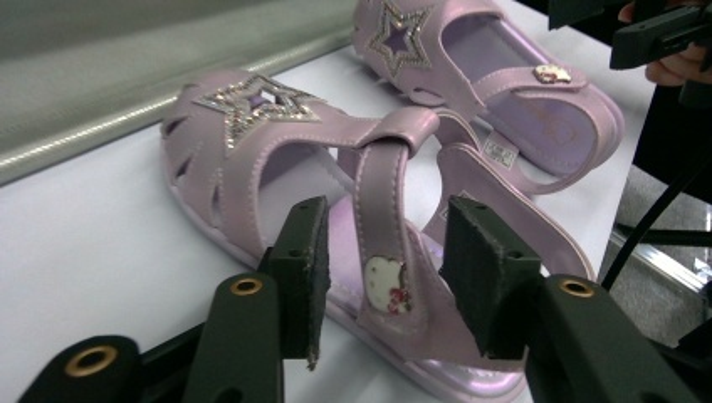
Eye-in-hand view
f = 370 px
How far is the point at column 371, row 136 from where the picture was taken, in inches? 4.0 in
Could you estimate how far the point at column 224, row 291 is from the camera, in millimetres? 66 mm
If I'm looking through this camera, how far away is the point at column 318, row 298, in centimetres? 8.0 cm
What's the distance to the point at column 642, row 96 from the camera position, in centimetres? 33.5 cm
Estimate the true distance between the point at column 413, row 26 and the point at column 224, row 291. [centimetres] 18.3 cm
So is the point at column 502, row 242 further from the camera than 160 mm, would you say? nope
